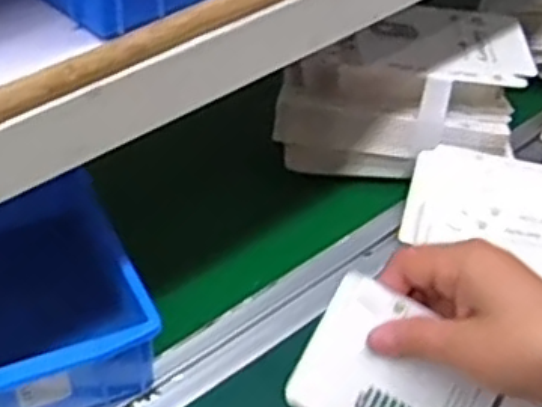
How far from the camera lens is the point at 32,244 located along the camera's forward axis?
2.014 ft

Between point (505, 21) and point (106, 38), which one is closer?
point (106, 38)

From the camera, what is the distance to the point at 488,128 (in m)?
0.659

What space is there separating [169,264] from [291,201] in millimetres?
106

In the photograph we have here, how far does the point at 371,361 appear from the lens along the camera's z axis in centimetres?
46.0

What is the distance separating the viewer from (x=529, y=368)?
1.355ft

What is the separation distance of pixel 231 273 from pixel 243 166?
0.084 metres

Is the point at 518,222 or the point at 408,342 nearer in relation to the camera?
the point at 408,342

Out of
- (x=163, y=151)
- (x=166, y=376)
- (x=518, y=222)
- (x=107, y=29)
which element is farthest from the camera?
(x=163, y=151)

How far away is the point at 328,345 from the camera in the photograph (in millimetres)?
460

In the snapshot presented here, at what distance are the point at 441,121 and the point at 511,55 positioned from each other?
78 mm

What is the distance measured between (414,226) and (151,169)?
0.202m

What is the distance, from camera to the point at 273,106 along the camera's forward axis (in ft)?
2.183

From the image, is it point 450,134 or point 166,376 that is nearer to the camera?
point 166,376

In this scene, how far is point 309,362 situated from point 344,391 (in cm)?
2.4

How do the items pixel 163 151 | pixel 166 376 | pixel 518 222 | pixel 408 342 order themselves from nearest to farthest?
1. pixel 408 342
2. pixel 166 376
3. pixel 518 222
4. pixel 163 151

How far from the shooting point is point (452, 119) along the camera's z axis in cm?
65.5

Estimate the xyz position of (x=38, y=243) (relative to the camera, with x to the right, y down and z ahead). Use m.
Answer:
(-0.164, 0.028, 0.615)

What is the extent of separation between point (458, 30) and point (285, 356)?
11.47 inches

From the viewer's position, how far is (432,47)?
662mm

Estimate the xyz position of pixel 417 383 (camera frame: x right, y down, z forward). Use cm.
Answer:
(7.7, 9.5, 46.1)

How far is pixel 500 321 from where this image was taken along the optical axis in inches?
16.39

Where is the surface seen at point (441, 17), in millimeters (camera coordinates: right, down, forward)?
(131, -142, 695)
